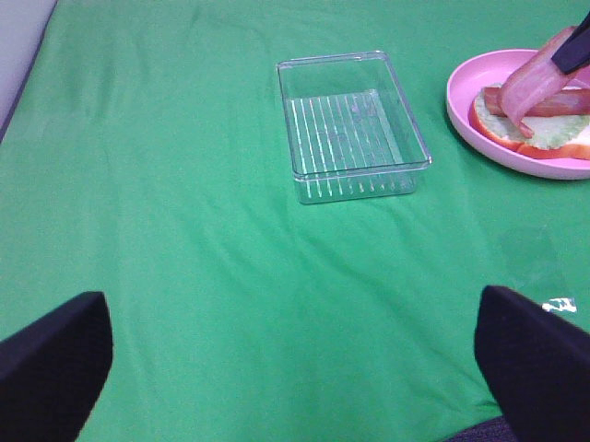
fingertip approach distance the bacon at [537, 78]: 14.0in
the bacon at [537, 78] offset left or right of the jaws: Right: 9.6in
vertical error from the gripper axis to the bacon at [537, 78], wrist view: Up: 1.0in
